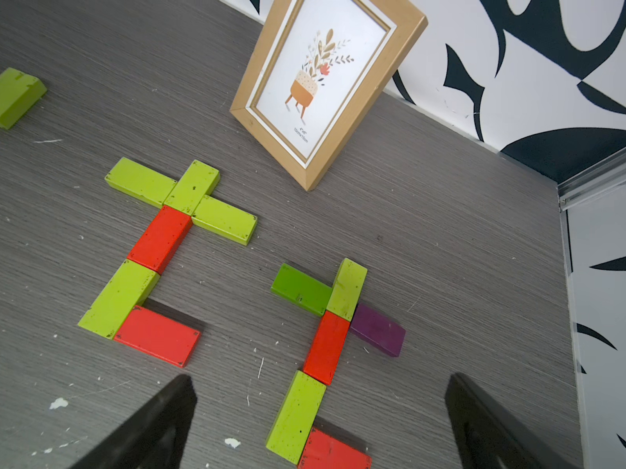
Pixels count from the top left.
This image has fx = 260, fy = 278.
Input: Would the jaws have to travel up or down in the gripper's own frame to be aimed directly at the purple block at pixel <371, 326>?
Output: Down
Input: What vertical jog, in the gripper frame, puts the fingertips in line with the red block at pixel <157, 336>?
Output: Down: 8.3 cm
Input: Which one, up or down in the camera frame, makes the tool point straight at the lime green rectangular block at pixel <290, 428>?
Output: Down
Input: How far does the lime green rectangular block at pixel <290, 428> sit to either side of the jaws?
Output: Left: 3.1 cm
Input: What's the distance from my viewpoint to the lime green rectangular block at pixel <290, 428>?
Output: 22.4 cm
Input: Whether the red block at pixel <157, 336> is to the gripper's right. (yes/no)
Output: No
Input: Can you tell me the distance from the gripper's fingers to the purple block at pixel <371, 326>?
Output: 18.9 cm
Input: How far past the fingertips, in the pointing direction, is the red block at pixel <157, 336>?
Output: 10.1 cm
